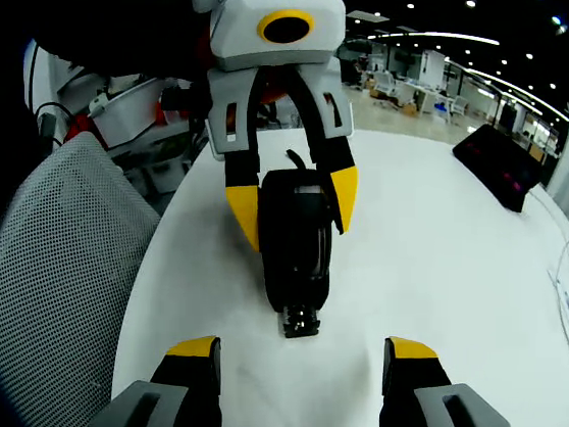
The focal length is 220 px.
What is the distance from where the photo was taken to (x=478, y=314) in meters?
0.125

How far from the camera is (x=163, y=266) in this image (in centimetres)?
19.0

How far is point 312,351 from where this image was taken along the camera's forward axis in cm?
12.8

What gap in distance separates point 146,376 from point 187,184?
27.1 cm

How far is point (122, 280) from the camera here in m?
0.188

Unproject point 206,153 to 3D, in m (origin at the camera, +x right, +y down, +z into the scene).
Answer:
(-0.154, -0.119, 0.397)

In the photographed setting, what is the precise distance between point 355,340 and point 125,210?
0.287m

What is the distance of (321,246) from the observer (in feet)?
0.409

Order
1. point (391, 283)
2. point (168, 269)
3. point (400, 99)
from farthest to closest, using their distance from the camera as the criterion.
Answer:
point (400, 99) > point (168, 269) > point (391, 283)

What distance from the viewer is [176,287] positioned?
0.171m

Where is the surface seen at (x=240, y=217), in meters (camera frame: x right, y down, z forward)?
(-0.029, 0.002, 0.141)

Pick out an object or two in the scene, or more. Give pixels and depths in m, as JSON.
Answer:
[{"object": "tape measure", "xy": [296, 239], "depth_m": 0.125}]

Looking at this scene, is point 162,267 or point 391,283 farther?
point 162,267

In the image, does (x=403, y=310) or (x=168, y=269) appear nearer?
(x=403, y=310)

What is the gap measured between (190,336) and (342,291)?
12.9cm

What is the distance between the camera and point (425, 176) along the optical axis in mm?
293

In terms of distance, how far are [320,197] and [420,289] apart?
0.127 m

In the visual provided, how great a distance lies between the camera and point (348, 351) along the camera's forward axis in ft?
0.411
